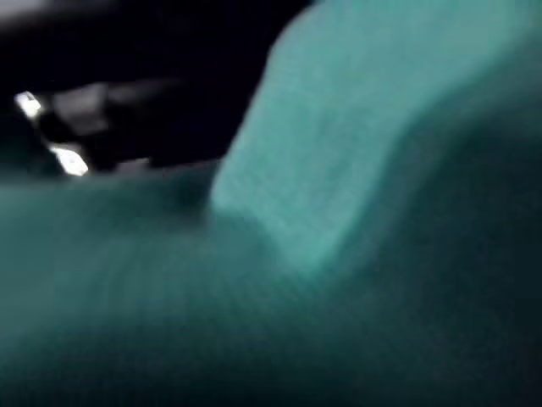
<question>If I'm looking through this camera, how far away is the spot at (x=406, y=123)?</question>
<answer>Maybe 3.8cm.</answer>
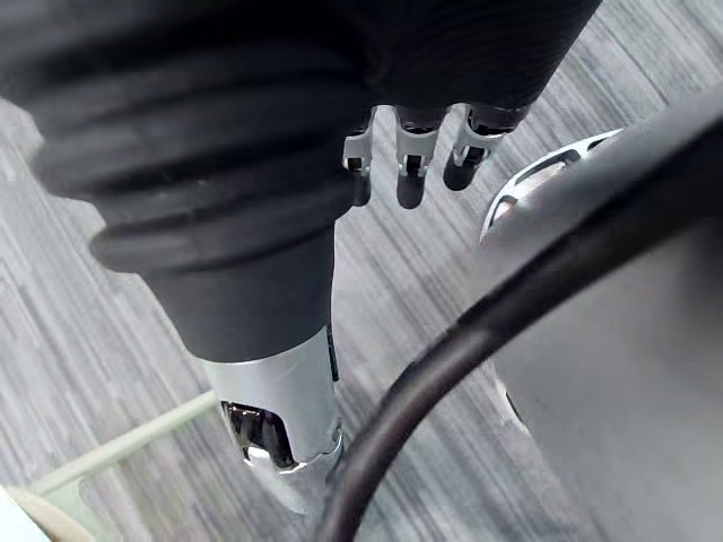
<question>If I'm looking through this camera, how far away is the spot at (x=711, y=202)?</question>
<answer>Maybe 6.0cm.</answer>
